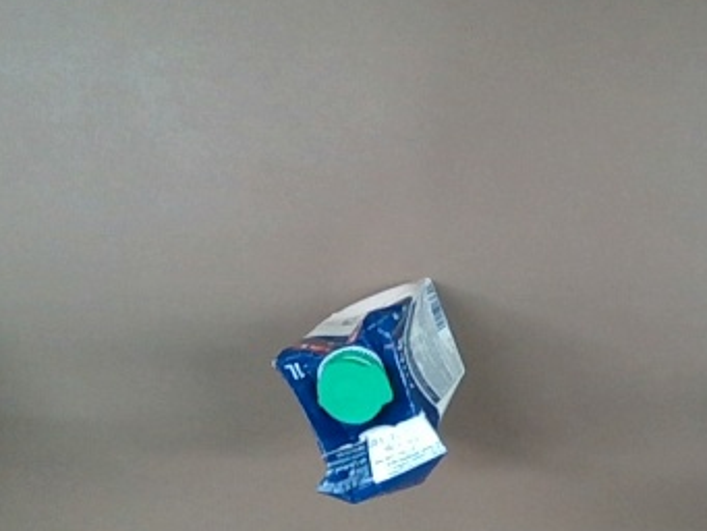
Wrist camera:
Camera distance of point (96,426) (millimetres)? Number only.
589
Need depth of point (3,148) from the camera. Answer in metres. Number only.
0.585
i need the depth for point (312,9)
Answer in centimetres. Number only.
54.4
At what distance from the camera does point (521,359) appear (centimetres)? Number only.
53.7
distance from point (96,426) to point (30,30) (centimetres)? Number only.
27.5
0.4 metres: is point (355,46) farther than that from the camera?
Yes.
